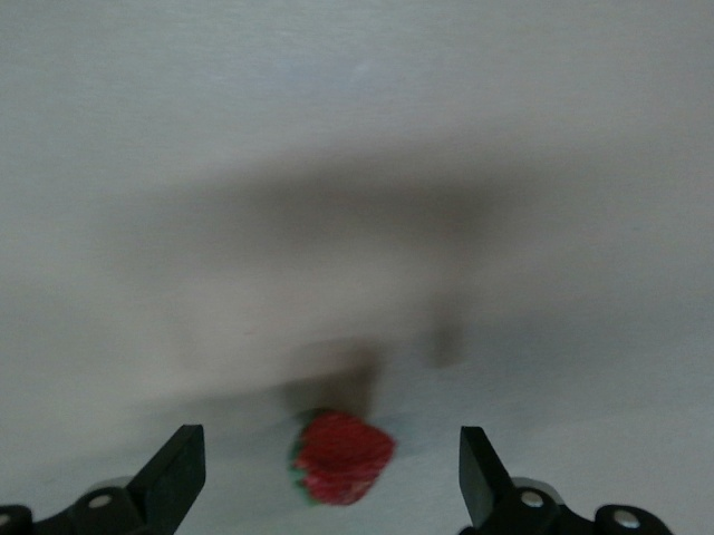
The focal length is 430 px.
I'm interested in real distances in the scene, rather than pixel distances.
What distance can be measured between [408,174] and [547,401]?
103 mm

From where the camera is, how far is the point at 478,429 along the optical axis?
145 mm

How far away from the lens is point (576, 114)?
0.421 feet

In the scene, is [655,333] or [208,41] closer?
[208,41]

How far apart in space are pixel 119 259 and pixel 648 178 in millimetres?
173

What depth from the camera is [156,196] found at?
13.5cm

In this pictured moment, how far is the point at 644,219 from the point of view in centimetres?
14.0

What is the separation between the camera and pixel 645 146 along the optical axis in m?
0.132

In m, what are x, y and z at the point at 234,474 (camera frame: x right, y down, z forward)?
(-0.051, 0.082, 0.175)

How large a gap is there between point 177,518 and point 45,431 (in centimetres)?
7.8

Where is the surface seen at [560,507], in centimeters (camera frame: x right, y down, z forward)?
(4.8, 5.6, 10.2)

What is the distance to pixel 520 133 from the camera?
13.0 cm

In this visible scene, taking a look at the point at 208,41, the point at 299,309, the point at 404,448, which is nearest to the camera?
the point at 208,41

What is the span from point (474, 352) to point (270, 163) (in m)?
0.096

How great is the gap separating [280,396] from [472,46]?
133 mm

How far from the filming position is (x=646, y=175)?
0.135 metres

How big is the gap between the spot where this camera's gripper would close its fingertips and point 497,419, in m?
0.064

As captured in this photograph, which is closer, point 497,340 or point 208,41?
point 208,41

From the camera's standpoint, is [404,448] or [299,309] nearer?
[299,309]

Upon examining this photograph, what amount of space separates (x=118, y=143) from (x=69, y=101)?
1.7 centimetres

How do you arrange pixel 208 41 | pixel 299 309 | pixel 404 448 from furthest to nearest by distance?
pixel 404 448
pixel 299 309
pixel 208 41

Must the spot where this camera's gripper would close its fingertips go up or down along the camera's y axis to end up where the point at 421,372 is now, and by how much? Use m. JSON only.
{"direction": "up", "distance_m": 0.025}

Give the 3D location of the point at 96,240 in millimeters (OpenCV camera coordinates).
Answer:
(-86, -10, 139)

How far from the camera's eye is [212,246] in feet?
0.463

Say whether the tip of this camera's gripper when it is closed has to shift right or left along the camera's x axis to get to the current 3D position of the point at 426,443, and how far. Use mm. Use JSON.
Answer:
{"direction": "right", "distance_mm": 37}

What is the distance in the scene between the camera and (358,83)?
0.408 ft

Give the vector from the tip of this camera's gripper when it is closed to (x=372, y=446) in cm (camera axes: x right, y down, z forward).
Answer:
(1.4, -0.2, -1.4)
